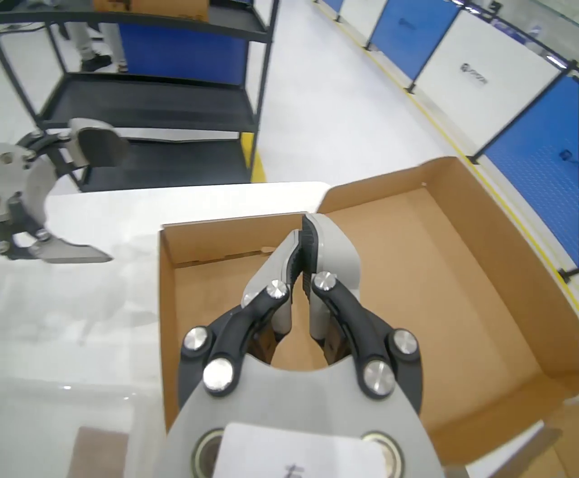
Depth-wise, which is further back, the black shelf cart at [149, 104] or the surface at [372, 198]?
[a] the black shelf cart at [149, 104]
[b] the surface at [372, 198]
[a] the black shelf cart at [149, 104]
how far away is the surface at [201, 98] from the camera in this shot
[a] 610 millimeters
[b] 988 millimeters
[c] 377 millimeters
[b] 988 millimeters
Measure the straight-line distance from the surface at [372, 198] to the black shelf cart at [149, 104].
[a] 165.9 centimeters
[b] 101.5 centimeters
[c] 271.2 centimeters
[b] 101.5 centimeters
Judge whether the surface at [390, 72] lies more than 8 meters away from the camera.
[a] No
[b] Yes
[a] No
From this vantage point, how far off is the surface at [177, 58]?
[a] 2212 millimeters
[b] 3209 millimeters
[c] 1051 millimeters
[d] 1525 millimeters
[c] 1051 millimeters
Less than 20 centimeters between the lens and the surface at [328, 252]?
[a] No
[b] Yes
[b] Yes
